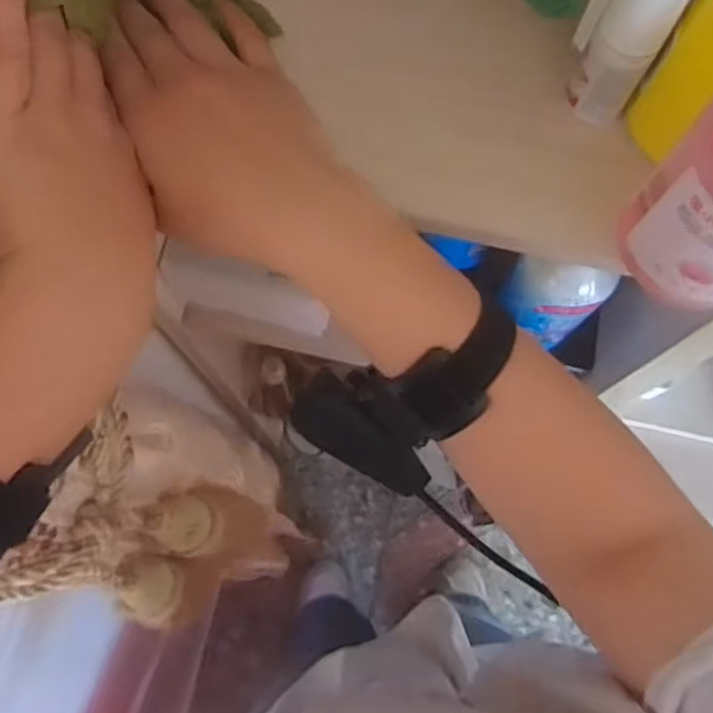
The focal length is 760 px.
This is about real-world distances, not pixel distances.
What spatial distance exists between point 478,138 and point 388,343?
0.13m

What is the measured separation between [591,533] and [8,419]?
0.24m

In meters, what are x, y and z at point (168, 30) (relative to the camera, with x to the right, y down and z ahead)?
(-0.091, -0.161, 0.354)

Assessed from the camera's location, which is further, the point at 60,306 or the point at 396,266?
the point at 396,266

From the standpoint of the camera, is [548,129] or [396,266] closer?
[396,266]

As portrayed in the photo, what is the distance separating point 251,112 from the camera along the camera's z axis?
324mm

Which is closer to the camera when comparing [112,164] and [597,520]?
[112,164]

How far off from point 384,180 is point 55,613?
477 millimetres

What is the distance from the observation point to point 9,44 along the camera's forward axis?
27.2 centimetres

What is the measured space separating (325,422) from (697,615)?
0.18 metres

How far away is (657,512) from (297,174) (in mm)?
216

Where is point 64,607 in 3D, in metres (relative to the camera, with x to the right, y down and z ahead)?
(-0.241, 0.200, 0.677)

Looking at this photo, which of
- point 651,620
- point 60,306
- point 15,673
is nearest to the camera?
point 60,306

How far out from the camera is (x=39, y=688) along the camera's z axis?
0.67 meters

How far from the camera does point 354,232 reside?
320 millimetres

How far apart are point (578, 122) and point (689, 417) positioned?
1.216 feet

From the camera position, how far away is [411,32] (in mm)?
404

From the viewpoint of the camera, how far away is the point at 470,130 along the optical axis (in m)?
0.38

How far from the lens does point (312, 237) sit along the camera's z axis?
12.52 inches

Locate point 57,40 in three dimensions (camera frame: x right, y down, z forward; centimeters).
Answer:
(-12.4, -13.3, 30.4)

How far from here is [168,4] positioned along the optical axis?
14.09 inches

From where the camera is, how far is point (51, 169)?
271mm

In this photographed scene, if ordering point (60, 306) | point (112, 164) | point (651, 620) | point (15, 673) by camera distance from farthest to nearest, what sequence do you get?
point (15, 673)
point (651, 620)
point (112, 164)
point (60, 306)
